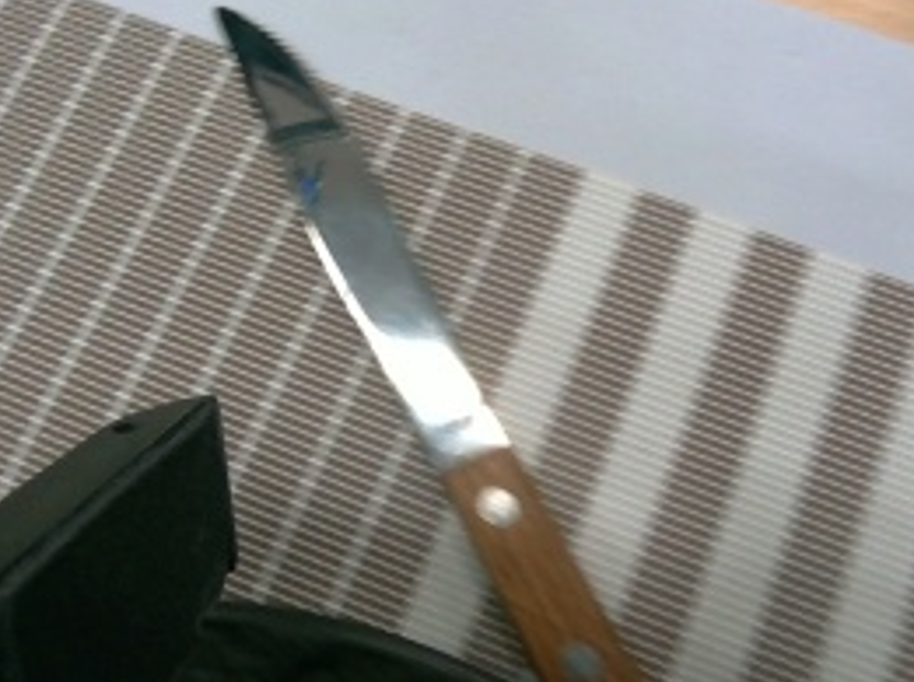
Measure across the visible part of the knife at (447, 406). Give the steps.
True size ≈ 1.3 cm
Edges: (414, 424), (479, 389)
Size in pixels = √((479 - 414)² + (424 - 389)²) = 74 px
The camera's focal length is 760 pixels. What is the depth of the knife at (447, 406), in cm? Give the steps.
Depth = focal length · true size / size in pixels = 760 · 1.3 / 74 = 13.4 cm
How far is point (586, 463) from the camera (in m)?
0.13
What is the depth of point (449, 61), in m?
0.15
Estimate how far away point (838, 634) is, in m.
0.13
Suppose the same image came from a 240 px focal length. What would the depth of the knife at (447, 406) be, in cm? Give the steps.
Depth = focal length · true size / size in pixels = 240 · 1.3 / 74 = 4.2 cm
